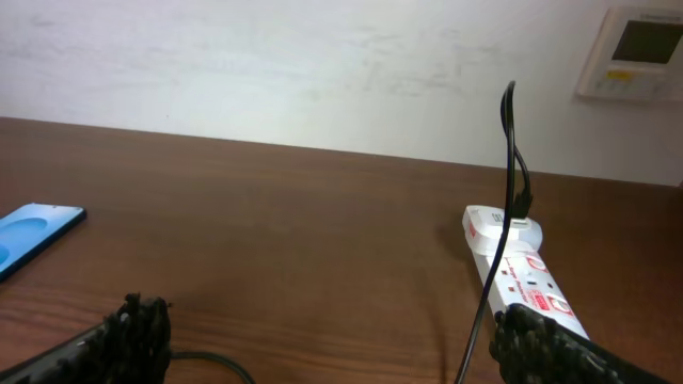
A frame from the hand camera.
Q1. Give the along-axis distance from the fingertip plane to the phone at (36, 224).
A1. 24.8 cm or so.

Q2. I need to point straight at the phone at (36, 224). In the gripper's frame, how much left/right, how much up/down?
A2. It's 32.8 cm left and 11.6 cm down in the gripper's frame.

